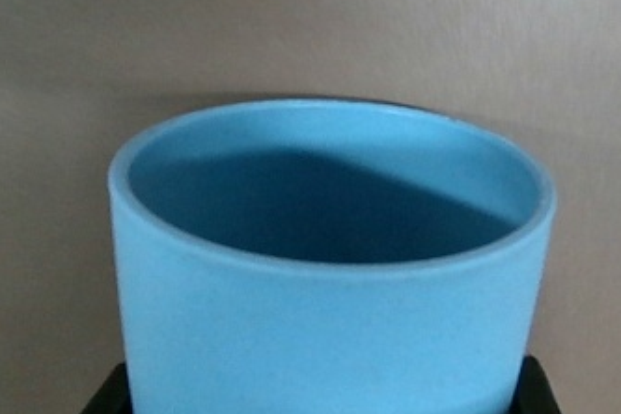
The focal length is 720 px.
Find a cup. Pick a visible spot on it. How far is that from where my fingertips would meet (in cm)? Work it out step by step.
Where the fingertips would meet: at (328, 385), depth ≈ 16.4 cm
Cup: at (289, 400), depth ≈ 10.8 cm
Forward = object depth − fingertip depth = 10.8 − 16.4 = -5.6 cm
Right of the fingertips ≈ -0.2 cm
Down from the fingertips ≈ -1.8 cm
Distance = √(forward² + right² + down²) = √((-5.6)² + (-0.2)² + (-1.8)²) = 5.9 cm
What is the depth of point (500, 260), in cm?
11.2
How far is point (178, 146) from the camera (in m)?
0.147
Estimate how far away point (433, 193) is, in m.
0.164
